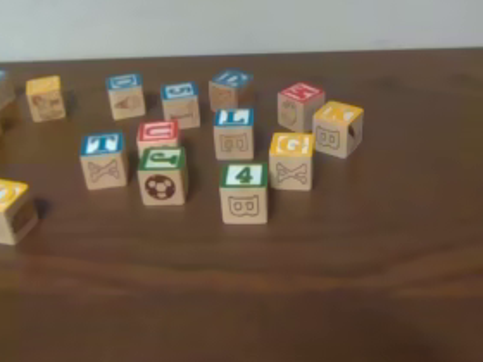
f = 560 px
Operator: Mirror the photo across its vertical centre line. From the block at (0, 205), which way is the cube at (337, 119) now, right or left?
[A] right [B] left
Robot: B
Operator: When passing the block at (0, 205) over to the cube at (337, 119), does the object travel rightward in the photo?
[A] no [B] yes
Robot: B
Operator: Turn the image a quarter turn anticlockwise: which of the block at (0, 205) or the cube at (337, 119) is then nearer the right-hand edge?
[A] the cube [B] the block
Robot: B
